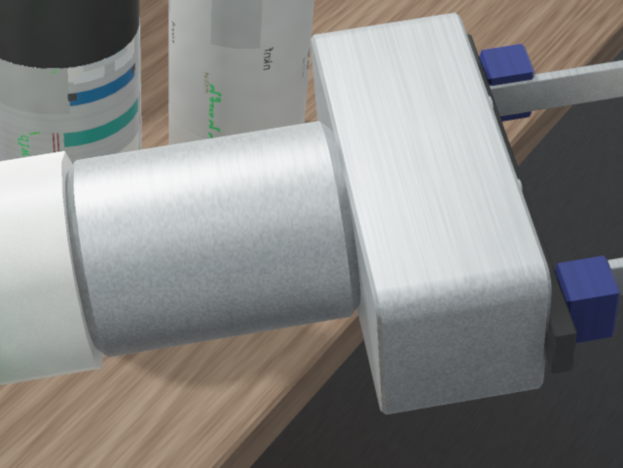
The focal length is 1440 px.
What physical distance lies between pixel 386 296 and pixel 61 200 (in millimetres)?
94

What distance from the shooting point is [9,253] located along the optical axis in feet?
1.264

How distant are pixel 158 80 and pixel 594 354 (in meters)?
1.029

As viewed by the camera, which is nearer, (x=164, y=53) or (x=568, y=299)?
(x=568, y=299)

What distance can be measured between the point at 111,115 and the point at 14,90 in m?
0.046

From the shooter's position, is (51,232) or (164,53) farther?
(164,53)

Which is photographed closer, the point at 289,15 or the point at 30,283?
the point at 30,283

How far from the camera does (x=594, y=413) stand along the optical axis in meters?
1.700

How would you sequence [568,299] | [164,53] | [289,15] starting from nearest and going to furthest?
[568,299]
[289,15]
[164,53]

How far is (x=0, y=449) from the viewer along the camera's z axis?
2.149 ft

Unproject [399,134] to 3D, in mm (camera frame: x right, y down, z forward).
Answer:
(25, -28, 406)

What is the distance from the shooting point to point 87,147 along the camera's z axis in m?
0.656

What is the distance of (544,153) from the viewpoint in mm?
2071

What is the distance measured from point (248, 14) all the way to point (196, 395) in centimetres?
19.0

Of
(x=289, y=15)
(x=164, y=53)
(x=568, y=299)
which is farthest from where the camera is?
(x=164, y=53)

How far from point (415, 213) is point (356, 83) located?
54 mm

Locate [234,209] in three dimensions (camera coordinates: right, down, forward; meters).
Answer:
(-0.021, -0.007, 0.392)

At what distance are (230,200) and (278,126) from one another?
384 mm

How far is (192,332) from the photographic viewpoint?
15.94 inches

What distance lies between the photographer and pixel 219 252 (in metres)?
0.391

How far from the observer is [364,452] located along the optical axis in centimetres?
163.2

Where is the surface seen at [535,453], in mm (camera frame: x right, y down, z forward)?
(257, 252, 1648)

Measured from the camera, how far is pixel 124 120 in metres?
0.663
